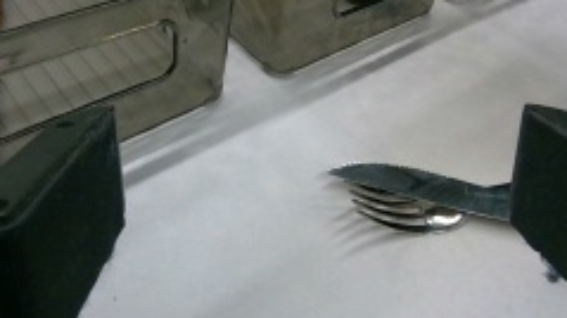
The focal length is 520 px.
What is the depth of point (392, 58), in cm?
32.0
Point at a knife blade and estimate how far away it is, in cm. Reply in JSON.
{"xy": [482, 200], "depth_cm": 23.4}
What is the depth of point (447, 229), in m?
0.230
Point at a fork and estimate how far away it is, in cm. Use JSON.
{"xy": [416, 217], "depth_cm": 22.9}
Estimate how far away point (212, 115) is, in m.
0.261
